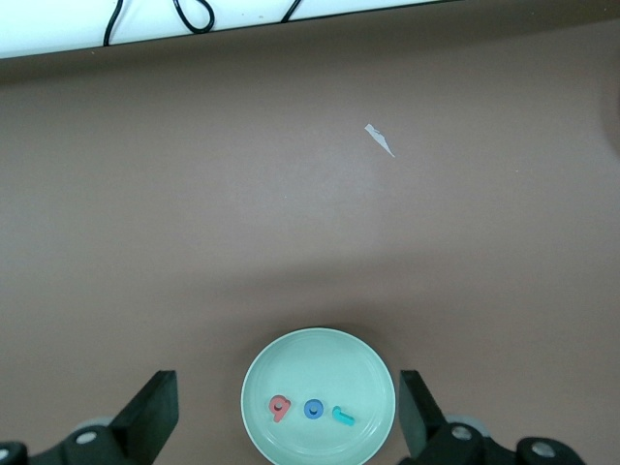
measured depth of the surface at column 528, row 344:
49.6 centimeters
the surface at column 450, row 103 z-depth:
48.5 centimeters
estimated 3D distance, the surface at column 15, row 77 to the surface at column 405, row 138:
52.5 centimeters
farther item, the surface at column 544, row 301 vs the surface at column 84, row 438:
the surface at column 544, row 301
